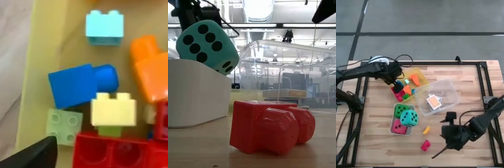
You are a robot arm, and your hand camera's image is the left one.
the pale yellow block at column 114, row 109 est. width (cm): 2.0
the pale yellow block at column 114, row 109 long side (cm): 3.4
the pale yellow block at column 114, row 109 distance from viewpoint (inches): 6.5
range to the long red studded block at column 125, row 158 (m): 0.198
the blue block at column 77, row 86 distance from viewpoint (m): 0.196
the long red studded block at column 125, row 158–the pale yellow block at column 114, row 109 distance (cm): 5.6
